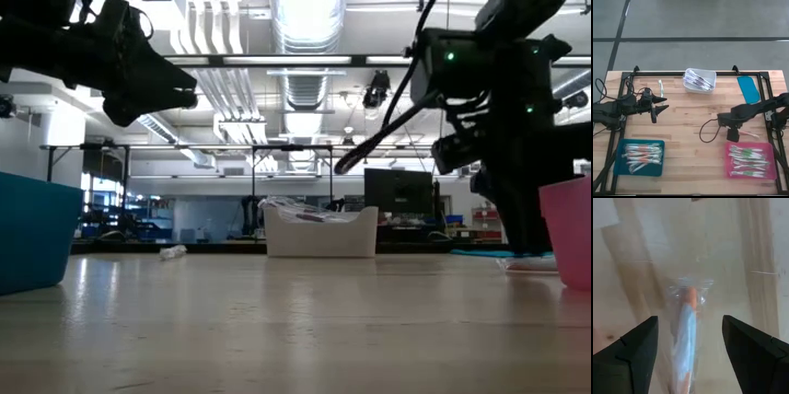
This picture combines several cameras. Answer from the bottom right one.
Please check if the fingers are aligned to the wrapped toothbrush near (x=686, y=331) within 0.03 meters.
Yes
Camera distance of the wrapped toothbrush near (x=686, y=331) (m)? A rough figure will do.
0.12
